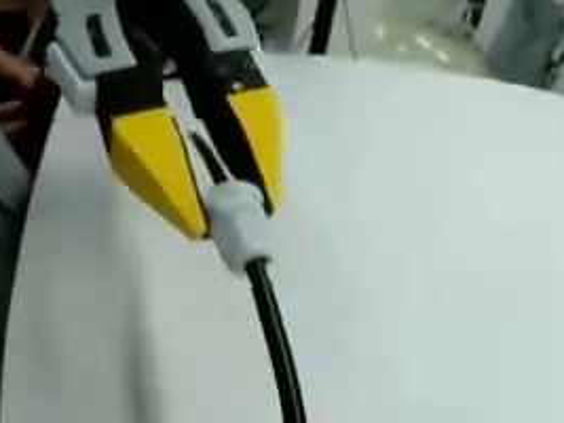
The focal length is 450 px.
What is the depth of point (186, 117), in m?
0.43
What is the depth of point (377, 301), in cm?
29.8
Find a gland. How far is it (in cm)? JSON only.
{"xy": [235, 227], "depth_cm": 14.1}
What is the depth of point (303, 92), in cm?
52.9
